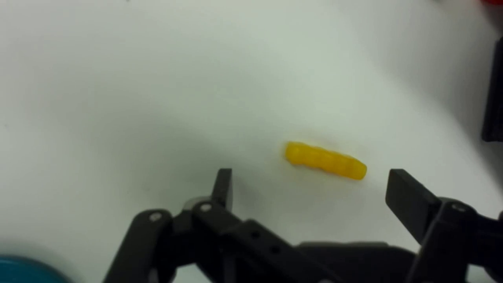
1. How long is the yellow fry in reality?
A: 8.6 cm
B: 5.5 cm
B
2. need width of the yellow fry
1.3 cm
